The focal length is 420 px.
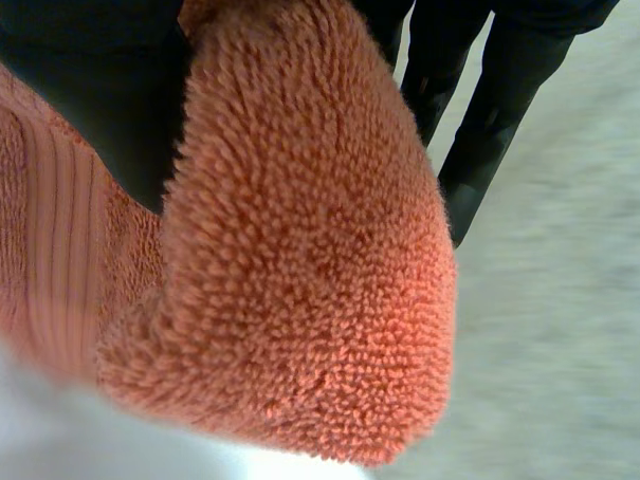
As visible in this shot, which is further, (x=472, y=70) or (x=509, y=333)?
(x=472, y=70)

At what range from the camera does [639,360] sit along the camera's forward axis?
0.466 m

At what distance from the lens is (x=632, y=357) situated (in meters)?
0.468

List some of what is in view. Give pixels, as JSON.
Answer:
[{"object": "towel", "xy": [294, 278]}]

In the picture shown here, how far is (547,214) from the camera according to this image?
1.758 feet

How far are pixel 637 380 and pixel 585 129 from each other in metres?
0.311

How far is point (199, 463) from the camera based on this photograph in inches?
11.41

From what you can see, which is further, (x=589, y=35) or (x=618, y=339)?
(x=589, y=35)

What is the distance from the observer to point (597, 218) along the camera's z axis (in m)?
0.516

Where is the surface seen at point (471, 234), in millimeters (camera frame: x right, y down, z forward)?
(203, -8, 563)

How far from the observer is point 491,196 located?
56.6 centimetres

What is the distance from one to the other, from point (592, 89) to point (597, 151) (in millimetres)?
91

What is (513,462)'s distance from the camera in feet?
1.570

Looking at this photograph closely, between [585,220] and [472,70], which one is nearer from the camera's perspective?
[585,220]

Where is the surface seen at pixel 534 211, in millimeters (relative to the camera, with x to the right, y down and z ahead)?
(277, -36, 541)

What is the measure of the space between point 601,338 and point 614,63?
1.186 feet

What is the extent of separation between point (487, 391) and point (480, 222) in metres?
0.215

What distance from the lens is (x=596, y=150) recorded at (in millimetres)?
536
